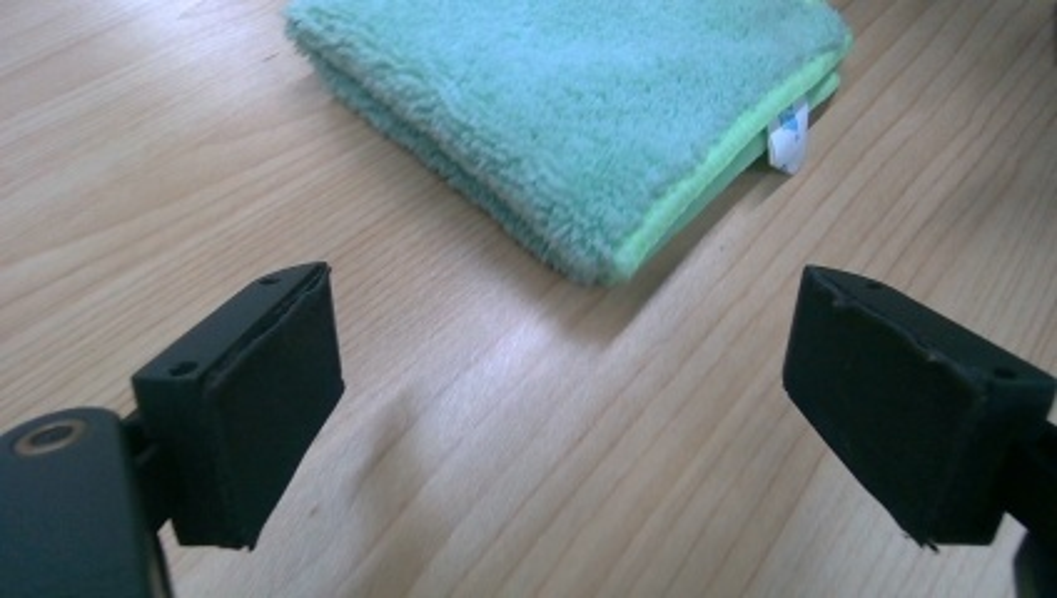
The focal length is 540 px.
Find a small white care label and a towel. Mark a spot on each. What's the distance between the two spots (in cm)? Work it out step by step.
Small white care label: pixel (786, 130), depth ≈ 15.0 cm
Towel: pixel (584, 108), depth ≈ 13.8 cm
Gap across the image ≈ 5.7 cm
Depth gap = 15.0 - 13.8 = 1.2 cm
Straight-line distance = √(gap across the image² + depth gap²) = √(5.7² + 1.2²) = 5.8 cm
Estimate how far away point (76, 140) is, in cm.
15.8
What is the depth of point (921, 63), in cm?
18.6
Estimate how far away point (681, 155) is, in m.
0.132
